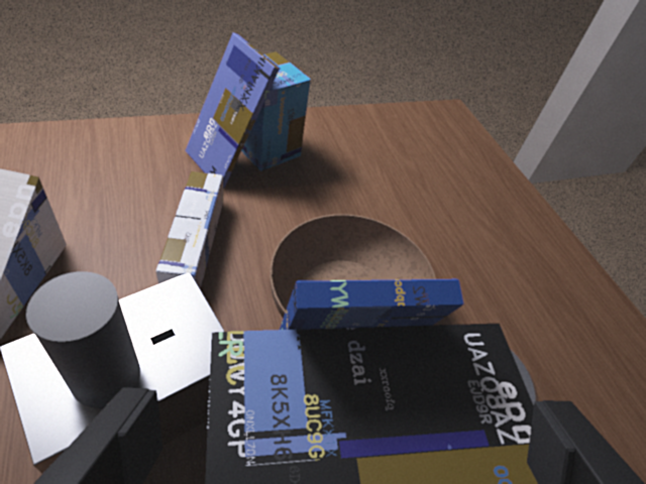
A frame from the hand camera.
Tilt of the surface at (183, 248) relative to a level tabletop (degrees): 0°
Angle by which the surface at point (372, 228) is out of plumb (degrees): 9°
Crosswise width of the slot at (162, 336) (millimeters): 6 mm
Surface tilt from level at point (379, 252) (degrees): 47°
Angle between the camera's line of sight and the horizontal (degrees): 48°
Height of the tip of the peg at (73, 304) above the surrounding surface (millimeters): 67 mm
